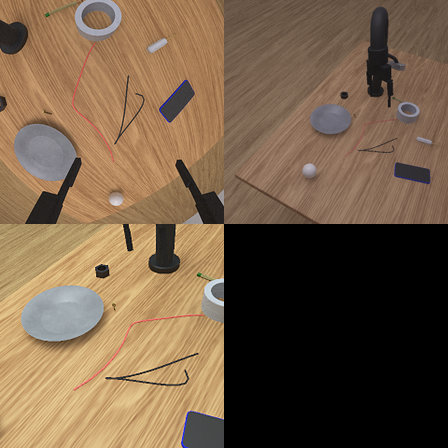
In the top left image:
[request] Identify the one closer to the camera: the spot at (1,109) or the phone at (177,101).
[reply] the spot at (1,109)
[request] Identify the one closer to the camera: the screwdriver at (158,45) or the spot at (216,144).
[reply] the screwdriver at (158,45)
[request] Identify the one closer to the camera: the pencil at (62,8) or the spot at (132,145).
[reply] the pencil at (62,8)
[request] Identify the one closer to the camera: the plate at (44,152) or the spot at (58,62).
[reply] the spot at (58,62)
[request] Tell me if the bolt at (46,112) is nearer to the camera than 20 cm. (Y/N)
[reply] N
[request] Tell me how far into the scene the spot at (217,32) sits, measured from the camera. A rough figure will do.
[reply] 33 cm
